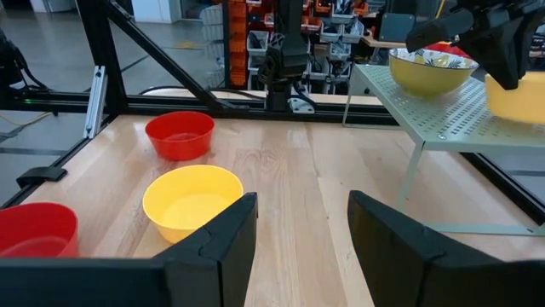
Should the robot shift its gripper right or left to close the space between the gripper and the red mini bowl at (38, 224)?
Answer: Left
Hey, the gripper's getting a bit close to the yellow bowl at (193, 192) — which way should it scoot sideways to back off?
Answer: Right
